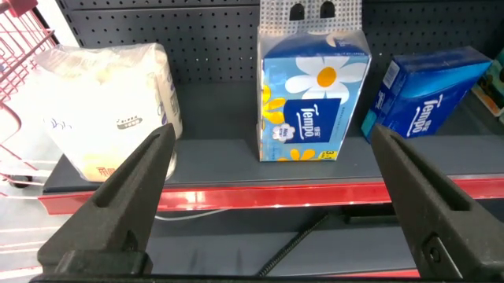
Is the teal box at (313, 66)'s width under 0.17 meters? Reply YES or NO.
YES
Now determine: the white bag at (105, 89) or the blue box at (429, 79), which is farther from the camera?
blue box
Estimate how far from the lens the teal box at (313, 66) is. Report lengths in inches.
12.3
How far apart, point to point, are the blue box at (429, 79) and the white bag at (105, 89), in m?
0.441
